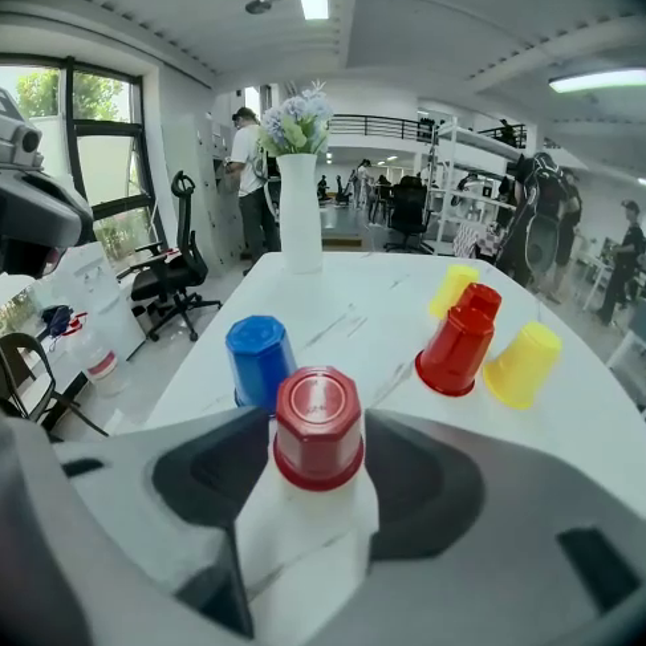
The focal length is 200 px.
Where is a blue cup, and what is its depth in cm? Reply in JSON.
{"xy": [259, 358], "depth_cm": 14.1}
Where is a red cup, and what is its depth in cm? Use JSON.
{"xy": [319, 426], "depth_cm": 9.4}
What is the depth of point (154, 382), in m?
1.052
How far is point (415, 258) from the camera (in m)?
0.524
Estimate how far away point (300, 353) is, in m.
0.244
